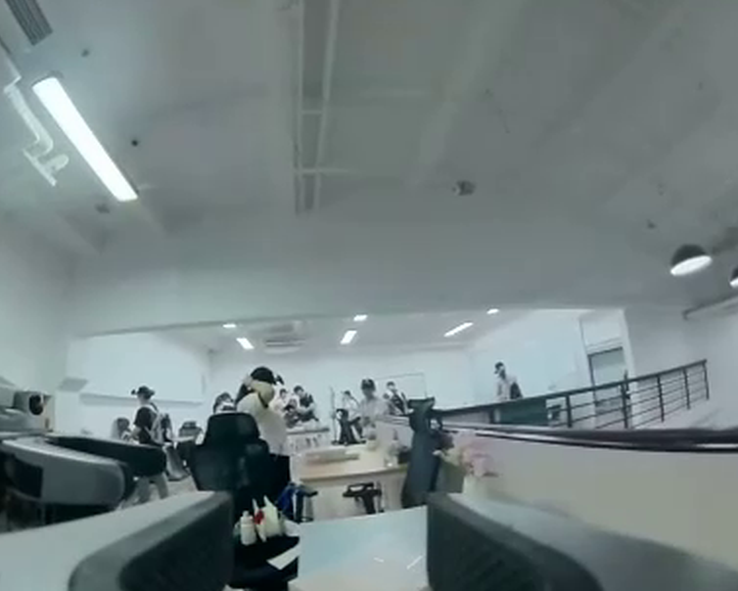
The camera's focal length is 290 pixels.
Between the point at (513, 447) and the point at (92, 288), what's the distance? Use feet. 13.3 ft
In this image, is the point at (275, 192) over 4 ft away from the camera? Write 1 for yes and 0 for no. 1
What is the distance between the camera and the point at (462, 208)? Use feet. 12.6 ft
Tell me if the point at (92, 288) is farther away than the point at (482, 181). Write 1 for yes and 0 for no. 0
